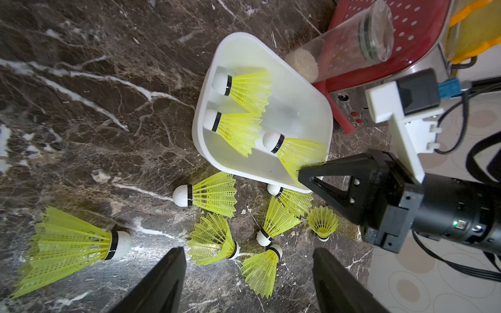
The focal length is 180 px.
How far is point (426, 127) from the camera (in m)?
0.161
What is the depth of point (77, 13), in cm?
17.6
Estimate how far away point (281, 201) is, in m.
0.318
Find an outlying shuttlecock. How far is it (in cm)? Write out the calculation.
Pixel: (260, 265)
Opposite edges: (241, 263), (275, 272)
Apparent span = √((275 − 241)² + (272 − 263)²) = 35 px
Real span ≈ 5.9 cm
Depth = focal length × real span ÷ apparent span = 180 × 5.9 ÷ 35 = 30.3 cm
